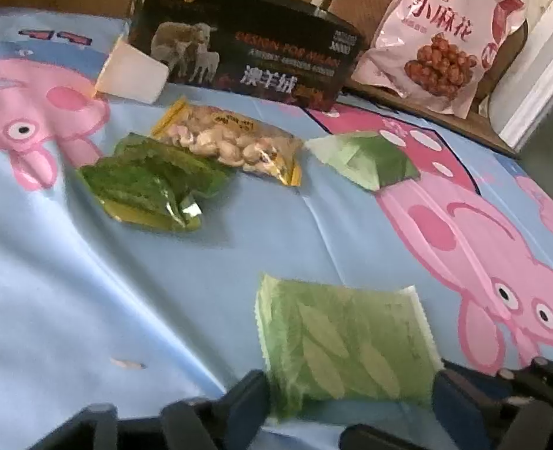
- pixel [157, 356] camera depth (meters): 0.154
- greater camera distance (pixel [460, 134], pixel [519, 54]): pixel [519, 54]
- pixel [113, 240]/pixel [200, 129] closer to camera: pixel [113, 240]
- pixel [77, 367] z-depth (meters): 0.139
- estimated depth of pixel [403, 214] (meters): 0.303
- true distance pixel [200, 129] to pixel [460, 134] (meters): 0.417
